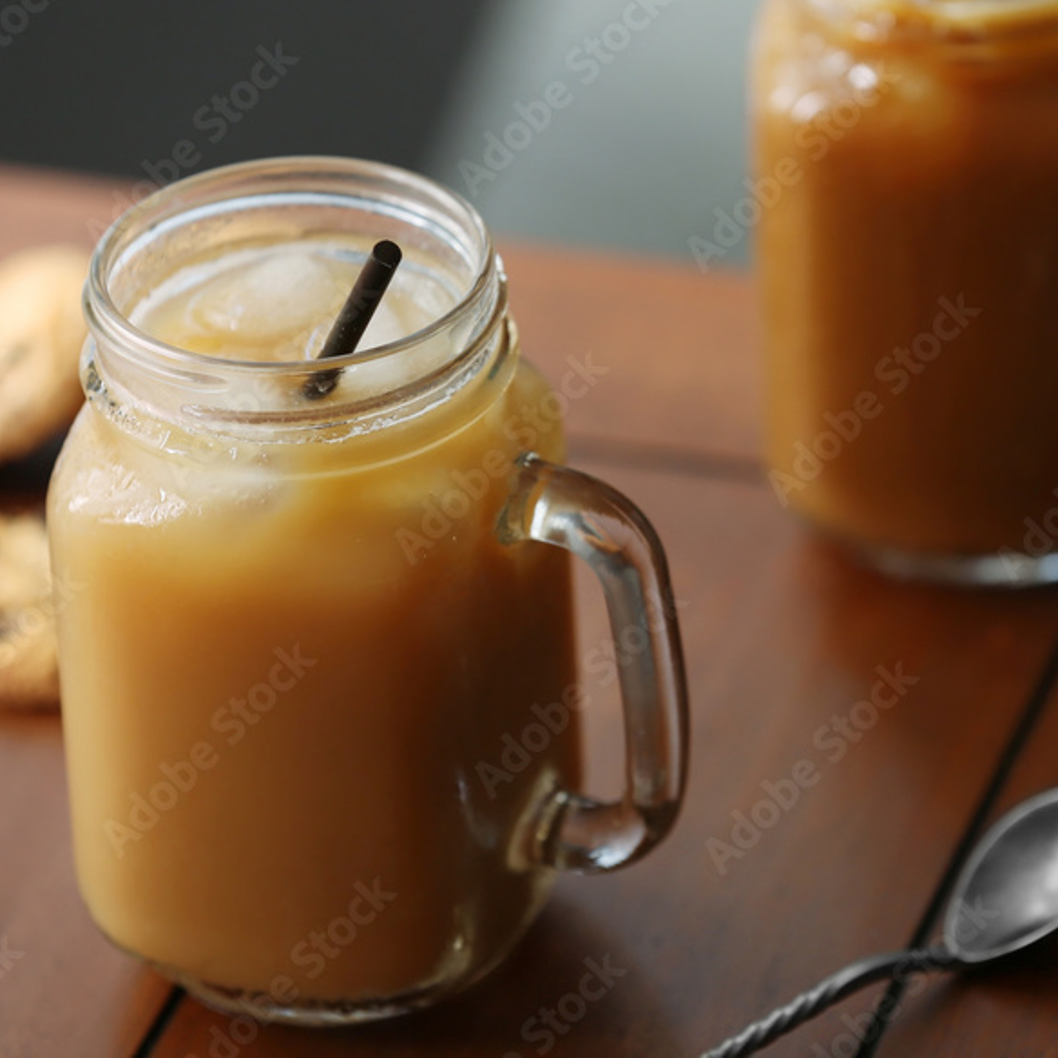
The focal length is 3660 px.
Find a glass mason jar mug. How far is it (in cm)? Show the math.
Location: (330, 602)
Endpoints: (279, 160), (381, 1015)
Size in the image = sqrt((381 - 279)**2 + (1015 - 160)**2) = 861 px
Physical size ~ 13.5 cm
Distance from the camera = focal length * physical size / size in the image = 3660 * 13.5 / 861 = 57.4 cm
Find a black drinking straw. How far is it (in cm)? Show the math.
Location: (355, 314)
Endpoints: (312, 397), (394, 243)
Size in the image = sqrt((394 - 312)**2 + (397 - 243)**2) = 174 px
Physical size ~ 2.6 cm
Distance from the camera = focal length * physical size / size in the image = 3660 * 2.6 / 174 = 54.7 cm
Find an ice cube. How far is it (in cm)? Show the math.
Location: (269, 305)
Endpoints: (189, 327), (346, 283)
Size in the image = sqrt((346 - 189)**2 + (327 - 283)**2) = 163 px
Physical size ~ 2.6 cm
Distance from the camera = focal length * physical size / size in the image = 3660 * 2.6 / 163 = 58.4 cm
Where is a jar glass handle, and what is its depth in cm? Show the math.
Location: (640, 665)
Endpoints: (589, 477), (636, 857)
Size in the image = sqrt((636 - 589)**2 + (857 - 477)**2) = 383 px
Physical size ~ 6.2 cm
Distance from the camera = focal length * physical size / size in the image = 3660 * 6.2 / 383 = 59.2 cm
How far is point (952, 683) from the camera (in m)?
0.678
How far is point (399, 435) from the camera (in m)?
0.557
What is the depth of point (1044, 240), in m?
0.660
